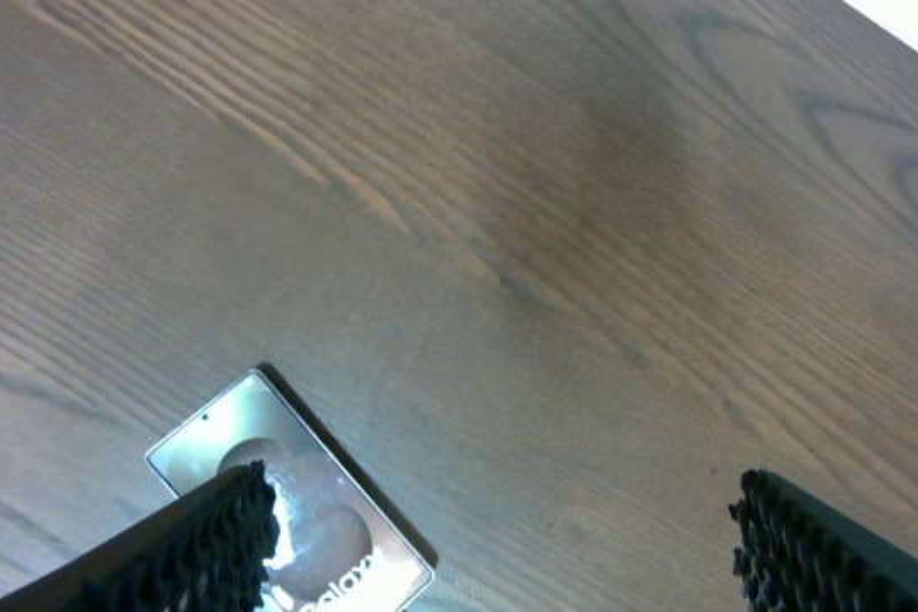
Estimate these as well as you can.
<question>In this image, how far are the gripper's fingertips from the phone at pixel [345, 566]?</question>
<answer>272 millimeters</answer>
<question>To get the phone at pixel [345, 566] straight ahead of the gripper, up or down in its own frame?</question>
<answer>down</answer>
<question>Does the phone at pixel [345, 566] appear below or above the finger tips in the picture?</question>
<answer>below</answer>
